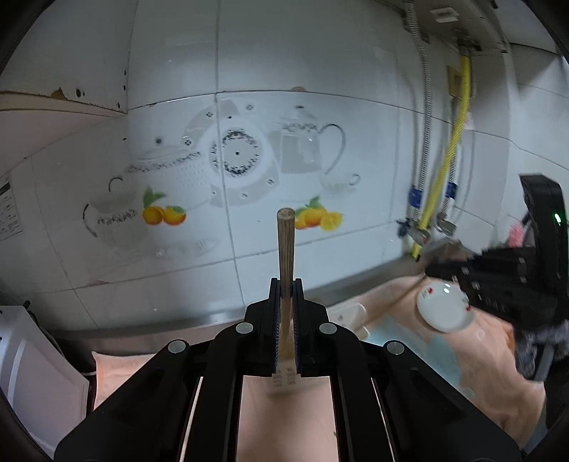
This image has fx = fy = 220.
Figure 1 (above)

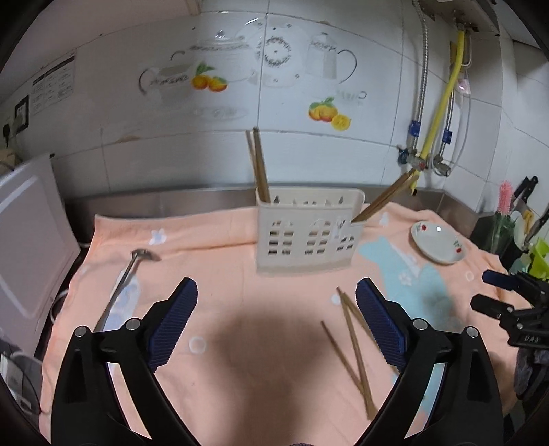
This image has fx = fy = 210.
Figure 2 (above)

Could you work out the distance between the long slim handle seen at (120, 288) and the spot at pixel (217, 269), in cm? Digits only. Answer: 18.4
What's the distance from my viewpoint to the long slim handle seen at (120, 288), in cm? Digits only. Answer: 27.1
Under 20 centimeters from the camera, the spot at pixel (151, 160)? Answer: No.
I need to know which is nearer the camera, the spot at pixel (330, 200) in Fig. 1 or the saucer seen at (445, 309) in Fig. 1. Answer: spot at pixel (330, 200) in Fig. 1
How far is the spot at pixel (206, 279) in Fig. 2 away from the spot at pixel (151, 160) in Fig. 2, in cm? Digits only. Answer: 25.5
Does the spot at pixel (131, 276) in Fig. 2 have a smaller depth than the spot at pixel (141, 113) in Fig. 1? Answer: No.
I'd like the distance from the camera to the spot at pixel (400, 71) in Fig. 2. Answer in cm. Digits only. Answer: 34.4
